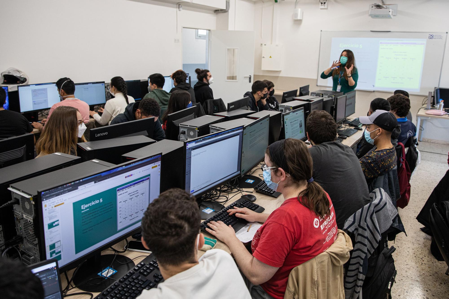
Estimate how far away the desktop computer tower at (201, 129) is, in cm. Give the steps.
Endpoints: (179, 133), (224, 119)
True size ≈ 34.4 cm
Size in the image = √((224 − 179)² + (133 − 119)²) = 47 px
Focal length ≈ 350 px
Distance from the camera = focal length × true size ÷ size in the image = 350 × 34.4 ÷ 47 = 256.2 cm
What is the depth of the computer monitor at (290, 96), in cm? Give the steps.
Endpoints: (281, 103), (297, 89)
True size ≈ 29.5 cm
Size in the image = √((297 − 281)² + (103 − 89)²) = 21 px
Distance from the camera = focal length × true size ÷ size in the image = 350 × 29.5 ÷ 21 = 491.7 cm
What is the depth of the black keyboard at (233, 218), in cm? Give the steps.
Endpoints: (203, 230), (249, 200)
True size ≈ 31.1 cm
Size in the image = √((249 − 203)² + (230 − 200)²) = 55 px
Distance from the camera = focal length × true size ÷ size in the image = 350 × 31.1 ÷ 55 = 197.9 cm
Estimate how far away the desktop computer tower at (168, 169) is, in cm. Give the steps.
Endpoints: (121, 161), (184, 161)
True size ≈ 32.9 cm
Size in the image = 184 − 121 = 63 px
Distance from the camera = focal length × true size ÷ size in the image = 350 × 32.9 ÷ 63 = 182.8 cm
